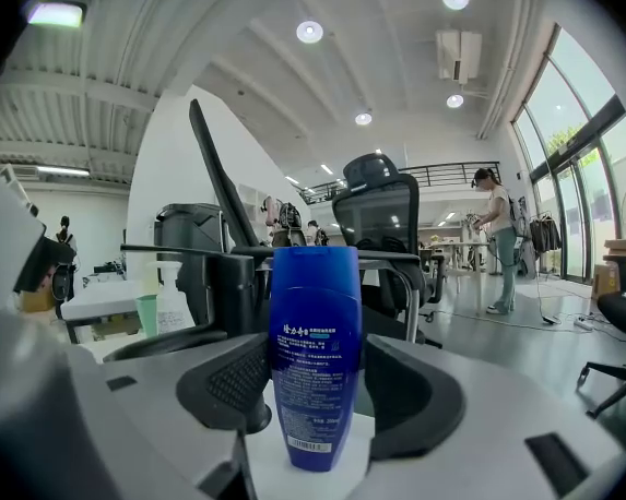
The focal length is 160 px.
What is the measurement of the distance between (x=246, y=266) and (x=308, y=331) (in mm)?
79

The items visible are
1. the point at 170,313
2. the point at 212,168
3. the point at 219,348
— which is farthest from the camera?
the point at 212,168

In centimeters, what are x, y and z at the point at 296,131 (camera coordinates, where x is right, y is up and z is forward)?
(-63.4, 454.8, 560.3)

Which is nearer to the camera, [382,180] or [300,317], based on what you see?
[300,317]

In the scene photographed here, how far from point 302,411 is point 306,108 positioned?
699.6cm

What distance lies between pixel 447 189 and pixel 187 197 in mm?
6259

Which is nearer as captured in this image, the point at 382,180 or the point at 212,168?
the point at 212,168

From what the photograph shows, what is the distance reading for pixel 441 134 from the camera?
149.55 inches

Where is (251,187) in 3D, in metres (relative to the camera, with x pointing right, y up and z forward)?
(-1.128, 1.167, 2.873)

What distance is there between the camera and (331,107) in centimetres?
470.4

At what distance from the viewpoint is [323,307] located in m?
0.072

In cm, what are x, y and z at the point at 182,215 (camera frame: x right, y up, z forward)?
(-92.0, 25.2, 99.3)

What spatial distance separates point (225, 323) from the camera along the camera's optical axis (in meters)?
0.116

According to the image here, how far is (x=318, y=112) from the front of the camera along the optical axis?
5.027m

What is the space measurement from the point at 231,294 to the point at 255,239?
0.147 meters

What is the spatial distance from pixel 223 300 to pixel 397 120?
6648 mm

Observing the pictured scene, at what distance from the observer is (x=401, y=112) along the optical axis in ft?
13.198

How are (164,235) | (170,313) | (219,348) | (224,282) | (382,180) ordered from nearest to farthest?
(219,348)
(224,282)
(170,313)
(382,180)
(164,235)

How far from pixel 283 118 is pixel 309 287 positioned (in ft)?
23.197

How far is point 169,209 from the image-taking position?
96.5cm

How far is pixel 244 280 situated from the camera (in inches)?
4.84

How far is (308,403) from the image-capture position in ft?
0.222

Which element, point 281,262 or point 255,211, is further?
point 255,211
